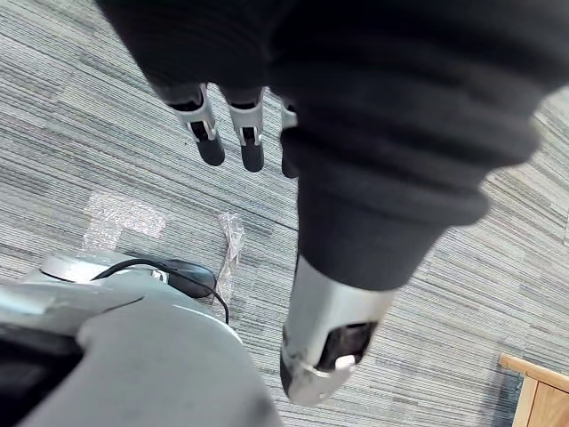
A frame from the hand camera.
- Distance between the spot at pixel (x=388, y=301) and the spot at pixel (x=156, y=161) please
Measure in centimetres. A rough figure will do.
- 57 cm or so.
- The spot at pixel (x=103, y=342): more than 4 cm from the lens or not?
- Yes.
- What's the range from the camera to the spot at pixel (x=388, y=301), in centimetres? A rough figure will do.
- The spot at pixel (x=388, y=301) sits about 7 cm away.
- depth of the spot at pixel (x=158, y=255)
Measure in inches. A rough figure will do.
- I'd estimate 21 in.
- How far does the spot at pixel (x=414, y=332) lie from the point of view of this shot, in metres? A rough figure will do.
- Somewhere near 0.71 m.
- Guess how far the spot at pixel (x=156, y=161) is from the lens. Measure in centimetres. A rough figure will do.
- Its depth is about 54 cm.
